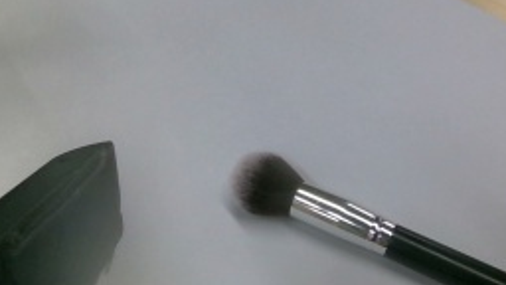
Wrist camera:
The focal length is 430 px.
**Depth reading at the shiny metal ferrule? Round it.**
Somewhere near 0.21 metres.

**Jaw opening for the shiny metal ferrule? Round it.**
It's about 0.02 metres across.

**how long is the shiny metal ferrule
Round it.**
I'd guess 0.05 metres.

